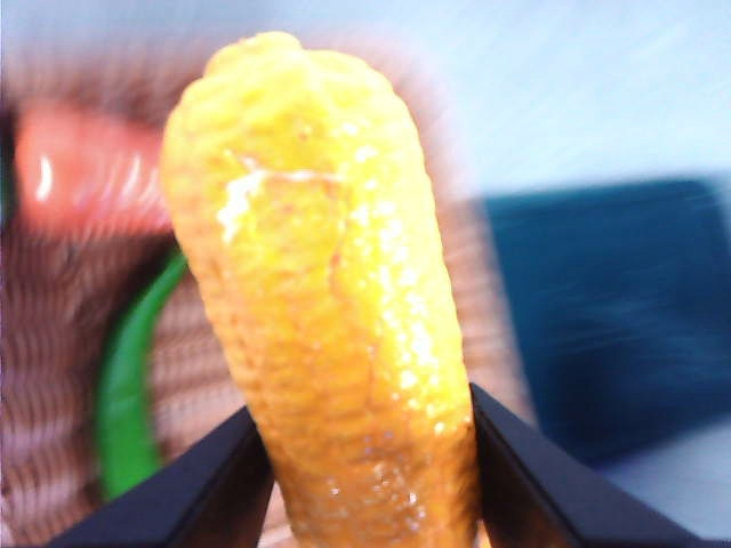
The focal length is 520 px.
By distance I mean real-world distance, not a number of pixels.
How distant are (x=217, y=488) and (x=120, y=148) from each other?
15.0cm

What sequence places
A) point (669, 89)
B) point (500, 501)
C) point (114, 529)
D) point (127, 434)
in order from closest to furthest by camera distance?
point (114, 529) → point (500, 501) → point (127, 434) → point (669, 89)

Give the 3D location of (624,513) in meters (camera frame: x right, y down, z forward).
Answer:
(0.034, 0.033, 0.071)

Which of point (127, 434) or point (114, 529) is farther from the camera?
point (127, 434)

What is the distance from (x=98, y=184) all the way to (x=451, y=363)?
153 mm

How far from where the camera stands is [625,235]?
347 mm

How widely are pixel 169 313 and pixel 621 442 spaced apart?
0.885 feet

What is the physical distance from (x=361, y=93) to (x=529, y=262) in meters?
0.26

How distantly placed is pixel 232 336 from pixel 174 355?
0.16 metres

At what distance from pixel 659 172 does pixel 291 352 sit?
14.50 inches

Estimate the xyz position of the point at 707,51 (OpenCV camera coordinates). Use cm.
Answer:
(26.2, -17.5, 40.8)

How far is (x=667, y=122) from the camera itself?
0.38 m

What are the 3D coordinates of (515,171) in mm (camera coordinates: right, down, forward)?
(90, -65, 330)

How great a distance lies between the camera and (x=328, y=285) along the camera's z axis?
0.264 feet

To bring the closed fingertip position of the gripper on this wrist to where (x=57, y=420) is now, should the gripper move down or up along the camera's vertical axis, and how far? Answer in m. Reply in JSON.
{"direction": "down", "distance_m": 0.028}

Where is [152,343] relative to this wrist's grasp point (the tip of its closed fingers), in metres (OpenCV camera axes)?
(-0.098, 0.000, 0.105)

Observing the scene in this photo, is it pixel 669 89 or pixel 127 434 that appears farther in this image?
pixel 669 89

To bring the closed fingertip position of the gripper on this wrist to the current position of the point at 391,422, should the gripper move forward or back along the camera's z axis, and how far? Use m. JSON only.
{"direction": "back", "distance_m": 0.037}

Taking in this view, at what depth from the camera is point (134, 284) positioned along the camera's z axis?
0.752 feet

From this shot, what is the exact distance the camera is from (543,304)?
31.5cm

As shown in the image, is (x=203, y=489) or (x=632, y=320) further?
(x=632, y=320)

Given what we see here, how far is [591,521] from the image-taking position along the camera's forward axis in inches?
2.75

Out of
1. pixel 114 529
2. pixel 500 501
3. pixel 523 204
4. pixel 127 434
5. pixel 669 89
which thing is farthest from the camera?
pixel 669 89

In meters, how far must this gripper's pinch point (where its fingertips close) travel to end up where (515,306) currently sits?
0.20

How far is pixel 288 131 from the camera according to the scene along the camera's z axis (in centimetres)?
7.7

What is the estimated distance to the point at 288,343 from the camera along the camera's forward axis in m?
0.08

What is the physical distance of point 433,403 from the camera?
0.292 ft
